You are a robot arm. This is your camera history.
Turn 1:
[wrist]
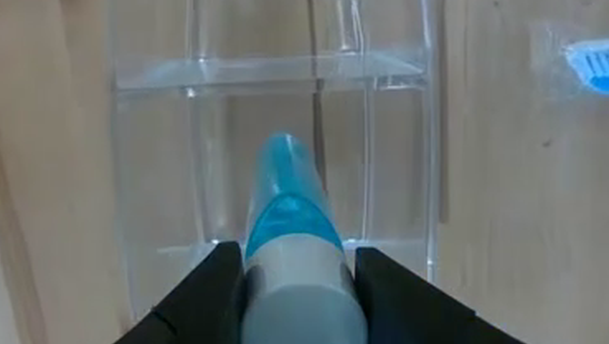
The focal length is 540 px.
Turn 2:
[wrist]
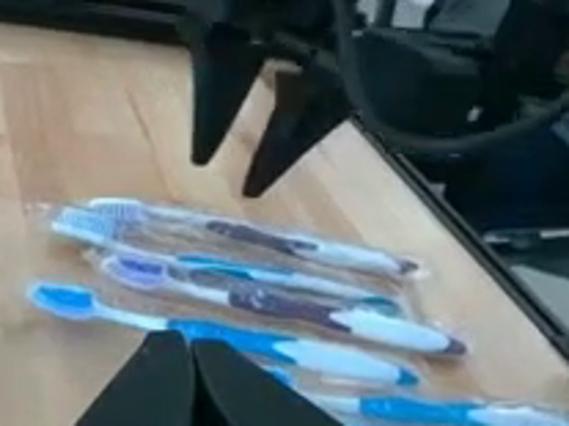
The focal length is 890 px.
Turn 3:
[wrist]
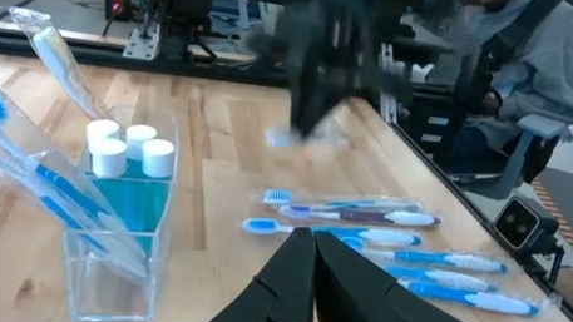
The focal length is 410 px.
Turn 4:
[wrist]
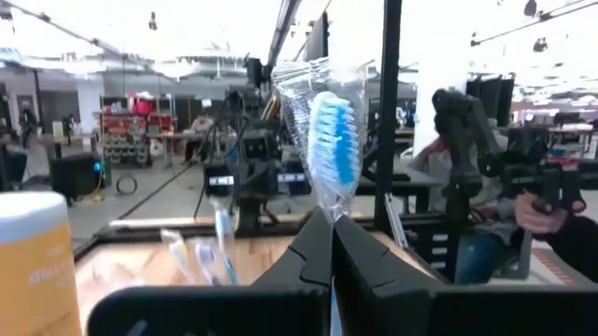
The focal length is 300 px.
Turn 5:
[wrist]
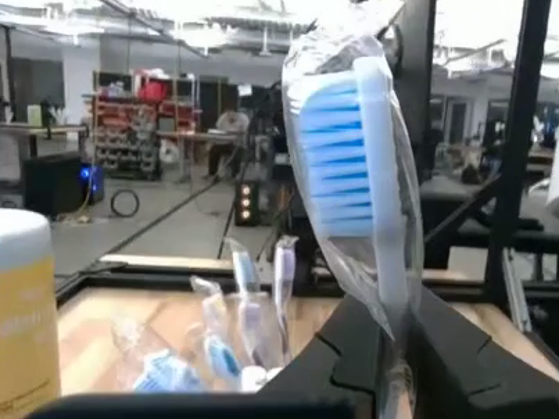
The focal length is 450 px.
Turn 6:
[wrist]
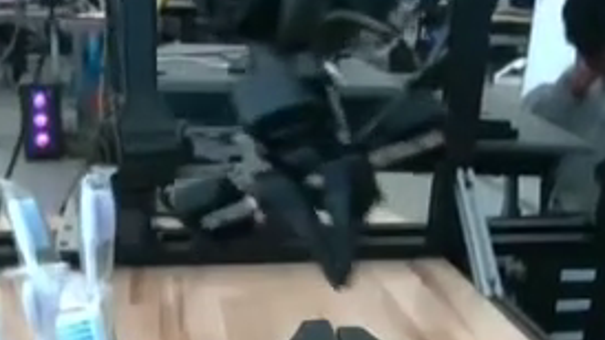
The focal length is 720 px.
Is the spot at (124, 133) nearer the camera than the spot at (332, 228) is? no
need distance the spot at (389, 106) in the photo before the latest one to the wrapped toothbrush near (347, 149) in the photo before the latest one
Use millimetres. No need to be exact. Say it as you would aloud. eleven millimetres
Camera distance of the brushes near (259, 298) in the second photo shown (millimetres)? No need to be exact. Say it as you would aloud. four hundred twenty-six millimetres
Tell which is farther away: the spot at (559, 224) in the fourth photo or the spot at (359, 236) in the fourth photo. the spot at (559, 224) in the fourth photo
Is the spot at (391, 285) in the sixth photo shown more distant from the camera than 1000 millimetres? no
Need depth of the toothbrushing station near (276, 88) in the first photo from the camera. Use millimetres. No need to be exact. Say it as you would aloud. one hundred ninety-three millimetres
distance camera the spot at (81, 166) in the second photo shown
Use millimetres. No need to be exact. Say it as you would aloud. four hundred eighty-three millimetres
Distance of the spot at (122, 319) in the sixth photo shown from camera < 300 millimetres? no
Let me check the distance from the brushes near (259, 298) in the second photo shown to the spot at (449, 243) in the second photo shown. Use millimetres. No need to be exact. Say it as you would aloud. one hundred sixty-one millimetres
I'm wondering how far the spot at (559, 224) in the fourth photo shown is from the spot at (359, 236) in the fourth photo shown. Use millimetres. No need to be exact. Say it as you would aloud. six hundred twenty-two millimetres
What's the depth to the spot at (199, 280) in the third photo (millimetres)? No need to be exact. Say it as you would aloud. three hundred millimetres
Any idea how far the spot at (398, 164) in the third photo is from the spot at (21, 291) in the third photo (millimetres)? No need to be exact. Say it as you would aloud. four hundred thirty-two millimetres
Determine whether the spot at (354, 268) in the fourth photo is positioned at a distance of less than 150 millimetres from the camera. yes
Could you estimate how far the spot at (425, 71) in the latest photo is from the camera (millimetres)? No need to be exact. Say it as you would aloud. six hundred ninety-eight millimetres
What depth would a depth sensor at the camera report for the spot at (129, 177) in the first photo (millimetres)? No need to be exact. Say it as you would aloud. two hundred one millimetres
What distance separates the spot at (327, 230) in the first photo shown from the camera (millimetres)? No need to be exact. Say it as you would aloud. one hundred nine millimetres
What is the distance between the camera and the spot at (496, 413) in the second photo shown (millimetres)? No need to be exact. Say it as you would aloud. four hundred seven millimetres
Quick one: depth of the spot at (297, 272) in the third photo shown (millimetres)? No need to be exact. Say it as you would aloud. seventy-eight millimetres
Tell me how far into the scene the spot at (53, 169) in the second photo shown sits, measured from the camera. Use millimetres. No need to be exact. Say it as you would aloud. four hundred seventy-three millimetres
